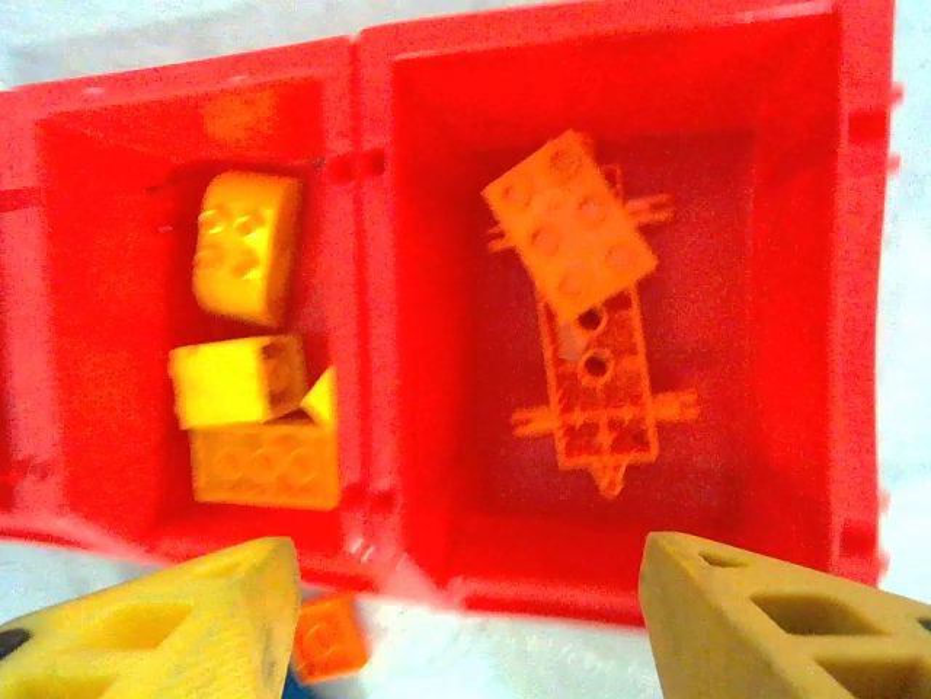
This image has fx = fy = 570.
You point straight at the orange lego at 584,251 after moving 34 millimeters right and 25 millimeters up.
The orange lego at 584,251 has a depth from the camera of 166 millimeters.
The along-axis distance from the fingertips to the yellow brick at 248,379 works out to 120 millimeters.
I need to move sideways to line up with the yellow brick at 248,379, and the move is 81 millimeters left.
